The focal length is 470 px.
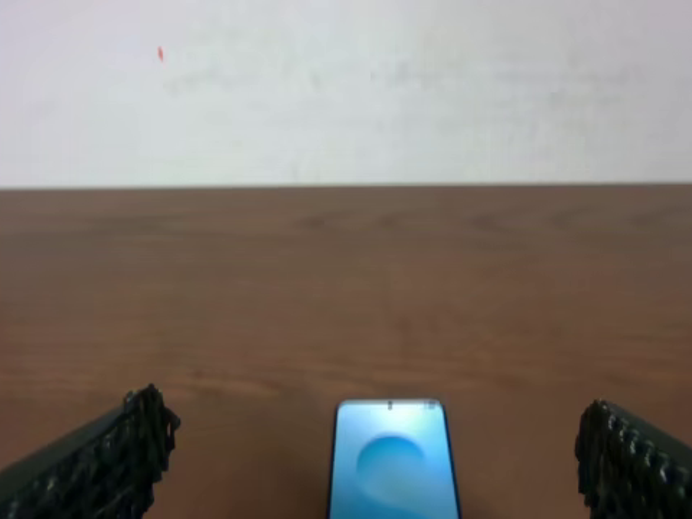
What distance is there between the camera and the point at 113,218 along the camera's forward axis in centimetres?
57.0

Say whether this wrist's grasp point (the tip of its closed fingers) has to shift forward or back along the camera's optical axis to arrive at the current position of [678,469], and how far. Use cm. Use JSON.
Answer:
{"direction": "back", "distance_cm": 3.0}

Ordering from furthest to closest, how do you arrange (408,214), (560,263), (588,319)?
(408,214) → (560,263) → (588,319)

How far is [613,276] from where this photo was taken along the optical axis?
448 mm

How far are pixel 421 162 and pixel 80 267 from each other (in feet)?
1.36

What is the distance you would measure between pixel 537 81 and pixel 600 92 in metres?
0.09

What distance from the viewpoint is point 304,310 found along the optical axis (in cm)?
42.0

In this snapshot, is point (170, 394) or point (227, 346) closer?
point (170, 394)

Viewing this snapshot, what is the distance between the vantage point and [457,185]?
0.63 metres

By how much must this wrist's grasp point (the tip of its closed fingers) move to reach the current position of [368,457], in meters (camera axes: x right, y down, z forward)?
(0.009, 0.089, 0.194)

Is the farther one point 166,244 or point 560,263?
point 166,244

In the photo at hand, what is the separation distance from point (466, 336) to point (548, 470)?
0.412 feet

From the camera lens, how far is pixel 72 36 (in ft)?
1.79

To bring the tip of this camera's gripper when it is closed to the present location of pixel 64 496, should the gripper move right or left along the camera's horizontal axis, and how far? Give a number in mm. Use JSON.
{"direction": "left", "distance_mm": 46}

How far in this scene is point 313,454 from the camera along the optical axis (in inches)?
11.83

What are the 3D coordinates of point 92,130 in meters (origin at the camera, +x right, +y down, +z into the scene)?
(-0.315, -0.161, 0.602)

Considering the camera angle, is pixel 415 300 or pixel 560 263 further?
pixel 560 263

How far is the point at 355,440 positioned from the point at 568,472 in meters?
0.14

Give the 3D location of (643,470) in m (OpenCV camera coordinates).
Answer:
(0.048, 0.034, 0.072)

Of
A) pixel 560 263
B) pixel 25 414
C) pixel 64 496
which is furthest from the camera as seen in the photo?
pixel 560 263

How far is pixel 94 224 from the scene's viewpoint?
561 mm

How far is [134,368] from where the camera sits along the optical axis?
369 mm

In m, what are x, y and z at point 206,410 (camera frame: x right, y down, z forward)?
(-0.097, 0.106, 0.334)

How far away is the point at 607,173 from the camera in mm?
623

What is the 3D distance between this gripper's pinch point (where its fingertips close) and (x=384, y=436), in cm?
22.2

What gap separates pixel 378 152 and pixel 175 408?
0.40 meters

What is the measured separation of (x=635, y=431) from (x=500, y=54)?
0.56 m
